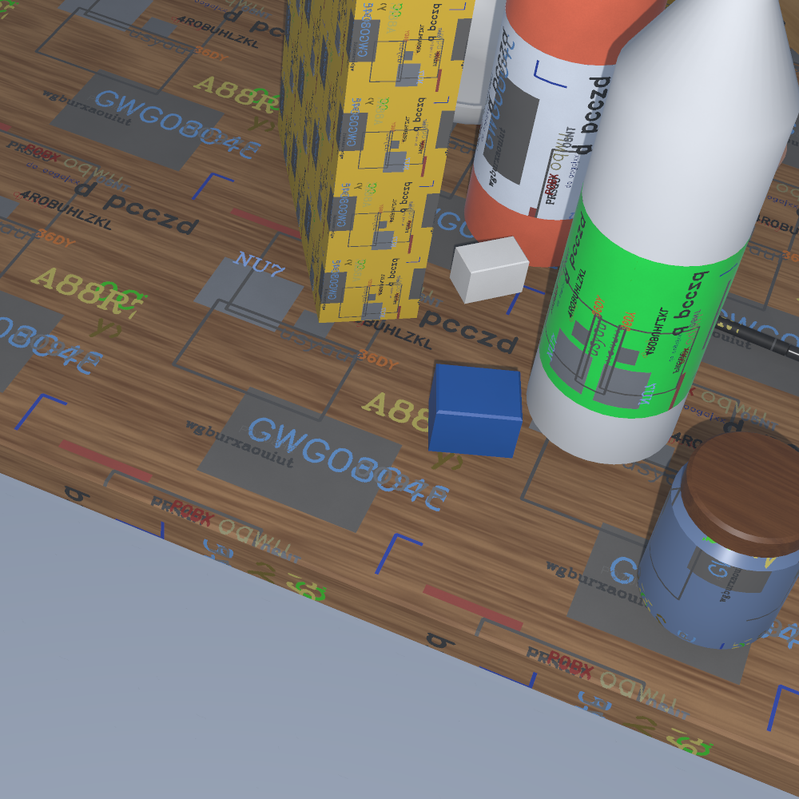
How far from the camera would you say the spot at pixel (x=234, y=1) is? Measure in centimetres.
111.4 cm
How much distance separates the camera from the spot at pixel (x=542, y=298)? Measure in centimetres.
95.1 cm
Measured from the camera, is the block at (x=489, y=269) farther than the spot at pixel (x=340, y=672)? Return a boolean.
false
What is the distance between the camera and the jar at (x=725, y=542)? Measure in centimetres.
73.3 cm
